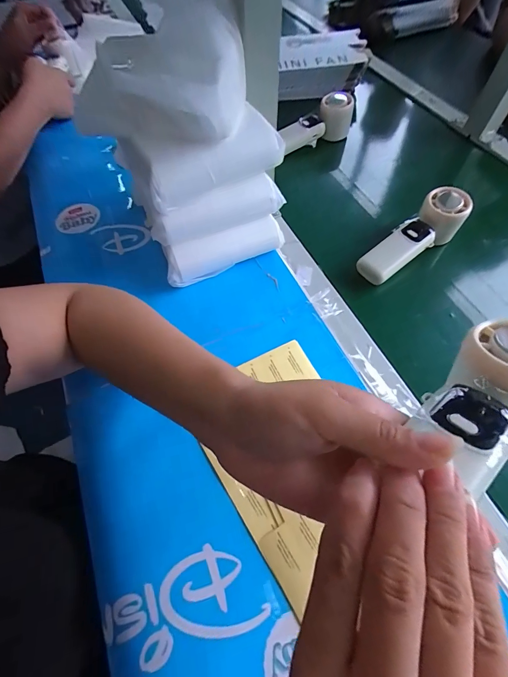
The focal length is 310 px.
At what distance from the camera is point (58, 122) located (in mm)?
566

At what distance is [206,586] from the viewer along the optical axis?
0.246 meters

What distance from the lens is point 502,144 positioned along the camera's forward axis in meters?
0.559

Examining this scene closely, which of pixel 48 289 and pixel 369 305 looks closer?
pixel 48 289

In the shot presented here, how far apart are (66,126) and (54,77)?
9.9cm

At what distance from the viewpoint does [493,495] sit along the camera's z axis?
11.33 inches

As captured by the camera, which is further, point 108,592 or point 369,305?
point 369,305

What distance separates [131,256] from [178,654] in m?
0.429

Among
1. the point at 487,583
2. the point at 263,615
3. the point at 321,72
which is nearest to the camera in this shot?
the point at 487,583

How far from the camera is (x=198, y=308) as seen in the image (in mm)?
451

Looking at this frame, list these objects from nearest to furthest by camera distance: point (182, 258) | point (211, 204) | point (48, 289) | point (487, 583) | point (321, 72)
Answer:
point (487, 583), point (48, 289), point (211, 204), point (182, 258), point (321, 72)

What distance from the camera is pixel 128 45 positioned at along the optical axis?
0.321m

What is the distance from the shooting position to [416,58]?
92.1cm

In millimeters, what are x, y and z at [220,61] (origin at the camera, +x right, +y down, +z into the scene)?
(-30, -248, 278)

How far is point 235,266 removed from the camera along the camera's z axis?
0.404 meters

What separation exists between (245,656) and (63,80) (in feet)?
2.872

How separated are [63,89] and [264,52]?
49.3 cm

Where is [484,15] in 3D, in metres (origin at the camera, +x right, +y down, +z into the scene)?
(0.829, -1.164, 1.119)

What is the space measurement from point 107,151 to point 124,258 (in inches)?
5.96

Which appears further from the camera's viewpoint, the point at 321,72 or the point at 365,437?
the point at 321,72

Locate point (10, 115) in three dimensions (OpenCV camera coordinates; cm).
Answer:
(-46.0, -42.2, 58.7)

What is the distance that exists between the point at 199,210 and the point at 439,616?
0.354 meters

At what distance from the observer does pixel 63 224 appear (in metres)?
0.452
